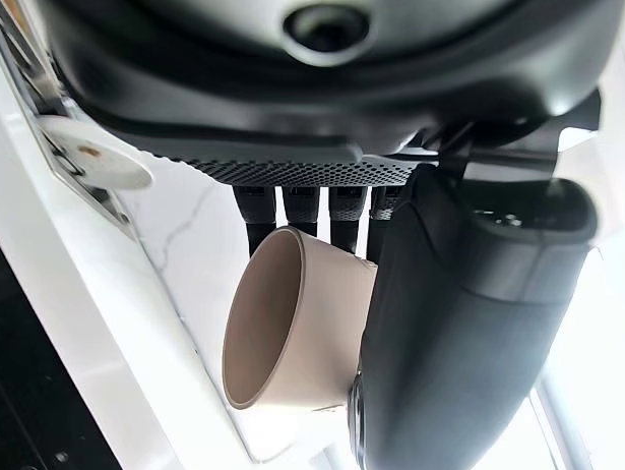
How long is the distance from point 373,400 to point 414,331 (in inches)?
1.05

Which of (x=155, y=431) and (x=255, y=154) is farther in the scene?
(x=155, y=431)

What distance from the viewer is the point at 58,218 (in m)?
0.266

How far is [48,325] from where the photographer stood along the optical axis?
24.1 centimetres

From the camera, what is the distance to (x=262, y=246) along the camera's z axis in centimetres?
14.5

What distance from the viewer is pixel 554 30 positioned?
0.128ft

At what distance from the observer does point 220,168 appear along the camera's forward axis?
3.65 inches

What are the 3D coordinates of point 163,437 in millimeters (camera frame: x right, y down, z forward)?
(-126, 172, 259)

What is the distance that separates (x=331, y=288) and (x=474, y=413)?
0.060 meters

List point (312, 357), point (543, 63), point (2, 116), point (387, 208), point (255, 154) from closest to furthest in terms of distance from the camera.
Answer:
point (543, 63) → point (255, 154) → point (312, 357) → point (387, 208) → point (2, 116)

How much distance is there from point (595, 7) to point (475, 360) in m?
0.059

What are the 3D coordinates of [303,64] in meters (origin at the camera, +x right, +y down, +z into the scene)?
(-0.001, -0.025, 0.048)

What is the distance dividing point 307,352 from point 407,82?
87mm

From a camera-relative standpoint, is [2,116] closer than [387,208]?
No

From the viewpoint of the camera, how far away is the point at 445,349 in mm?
60

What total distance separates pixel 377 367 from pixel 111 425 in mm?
274

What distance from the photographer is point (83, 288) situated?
10.05 inches

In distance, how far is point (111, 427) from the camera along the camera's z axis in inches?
9.68

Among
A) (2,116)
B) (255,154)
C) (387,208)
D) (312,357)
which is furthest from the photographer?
(2,116)

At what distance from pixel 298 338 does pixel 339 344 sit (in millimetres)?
16

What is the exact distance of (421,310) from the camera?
0.061 metres

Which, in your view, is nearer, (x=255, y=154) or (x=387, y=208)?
(x=255, y=154)

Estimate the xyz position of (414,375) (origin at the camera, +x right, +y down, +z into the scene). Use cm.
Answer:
(2.2, 3.1, 6.5)
